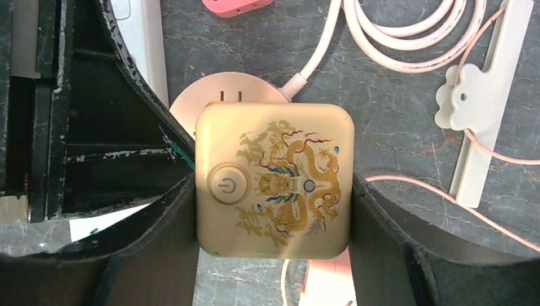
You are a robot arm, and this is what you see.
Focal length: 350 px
The distance from the camera to the spot at x=178, y=73 is 0.277 m.
The distance from the camera to the spot at x=50, y=59 is 0.118 m.
The distance from the camera to the spot at x=367, y=92 is 0.259 m.
The distance from the camera to the spot at x=84, y=12 is 0.126 m.
The distance from the camera to the spot at x=441, y=244 is 0.076 m.
The distance from the camera to the spot at x=521, y=19 is 0.231 m.
